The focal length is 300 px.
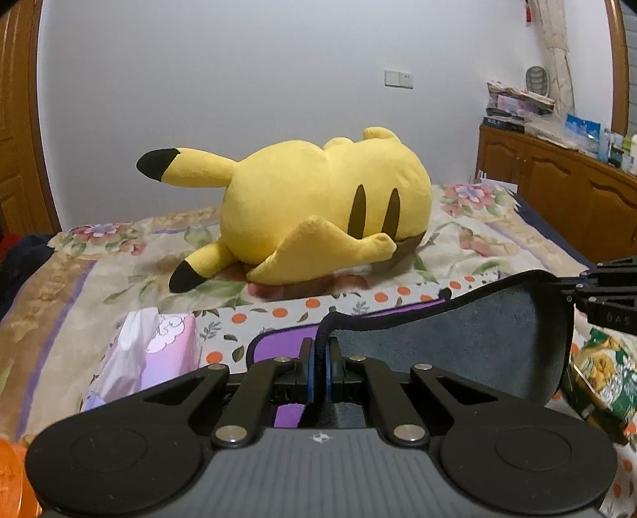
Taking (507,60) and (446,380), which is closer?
(446,380)

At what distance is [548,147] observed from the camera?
3.620ft

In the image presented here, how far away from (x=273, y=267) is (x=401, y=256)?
9.33 inches

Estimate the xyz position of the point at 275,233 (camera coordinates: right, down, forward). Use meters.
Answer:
(-0.065, -0.038, 0.450)

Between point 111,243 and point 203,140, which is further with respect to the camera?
point 203,140

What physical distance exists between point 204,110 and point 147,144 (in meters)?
0.34

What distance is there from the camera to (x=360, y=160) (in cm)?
50.2

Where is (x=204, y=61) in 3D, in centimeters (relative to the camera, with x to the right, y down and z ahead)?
(-54.5, -95.6, 114.5)

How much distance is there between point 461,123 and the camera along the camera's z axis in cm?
156.4

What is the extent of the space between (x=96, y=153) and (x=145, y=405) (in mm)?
1704

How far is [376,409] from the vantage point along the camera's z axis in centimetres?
6.9

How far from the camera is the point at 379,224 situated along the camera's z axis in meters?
0.50

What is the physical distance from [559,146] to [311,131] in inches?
50.13

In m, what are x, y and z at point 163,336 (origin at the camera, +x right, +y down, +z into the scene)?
(-0.162, 0.079, 0.279)

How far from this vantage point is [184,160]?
0.42 m

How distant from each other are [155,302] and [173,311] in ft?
0.17

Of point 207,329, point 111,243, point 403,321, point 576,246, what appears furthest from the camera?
point 576,246

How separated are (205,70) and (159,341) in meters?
1.39

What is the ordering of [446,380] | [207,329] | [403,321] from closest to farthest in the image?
[446,380] → [403,321] → [207,329]

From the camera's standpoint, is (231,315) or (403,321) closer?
(403,321)

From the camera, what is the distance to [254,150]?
1430mm

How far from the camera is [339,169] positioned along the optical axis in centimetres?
49.8

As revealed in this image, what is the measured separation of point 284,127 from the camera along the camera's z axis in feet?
4.61
